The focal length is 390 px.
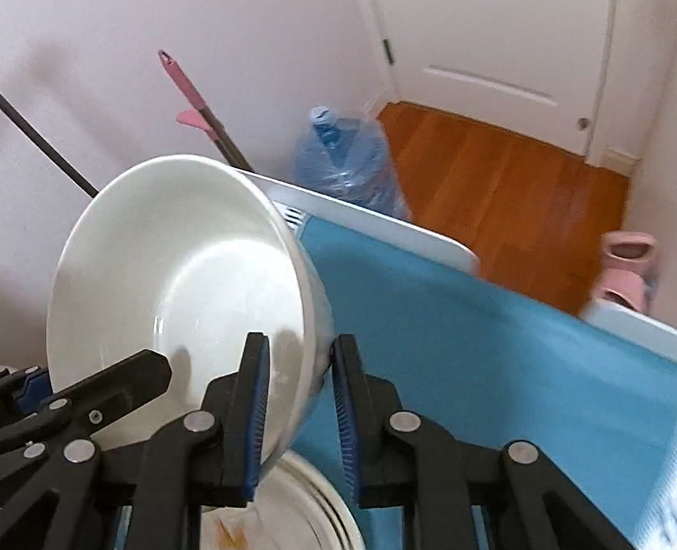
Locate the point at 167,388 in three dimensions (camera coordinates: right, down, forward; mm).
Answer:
(-66, 46, 140)

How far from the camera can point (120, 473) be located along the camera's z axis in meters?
0.062

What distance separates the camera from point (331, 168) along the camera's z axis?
2.790ft

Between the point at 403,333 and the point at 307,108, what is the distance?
952 mm

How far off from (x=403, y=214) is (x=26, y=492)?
3.523 feet

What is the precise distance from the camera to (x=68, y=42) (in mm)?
484

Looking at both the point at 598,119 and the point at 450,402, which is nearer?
the point at 450,402

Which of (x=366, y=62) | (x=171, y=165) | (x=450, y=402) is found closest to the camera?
(x=171, y=165)

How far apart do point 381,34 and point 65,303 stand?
4.385 ft

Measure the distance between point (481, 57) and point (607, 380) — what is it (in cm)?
111.8

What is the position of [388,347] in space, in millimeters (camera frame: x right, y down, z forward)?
(38, 55, 293)

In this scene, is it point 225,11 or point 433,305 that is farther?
point 225,11

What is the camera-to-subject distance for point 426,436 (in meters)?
0.074

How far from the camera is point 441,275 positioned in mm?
303

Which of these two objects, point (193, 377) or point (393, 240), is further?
point (393, 240)

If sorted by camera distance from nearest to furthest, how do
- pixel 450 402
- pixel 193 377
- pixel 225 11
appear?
pixel 193 377 < pixel 450 402 < pixel 225 11

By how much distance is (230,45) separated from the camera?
2.540 ft

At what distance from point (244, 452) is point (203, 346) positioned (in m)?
0.088

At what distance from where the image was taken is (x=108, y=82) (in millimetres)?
587

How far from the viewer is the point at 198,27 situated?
68.9 centimetres

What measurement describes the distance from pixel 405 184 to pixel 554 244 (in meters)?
0.506

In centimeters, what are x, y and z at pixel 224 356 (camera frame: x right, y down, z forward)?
(-4.4, 3.2, 14.6)

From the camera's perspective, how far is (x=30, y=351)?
0.646m
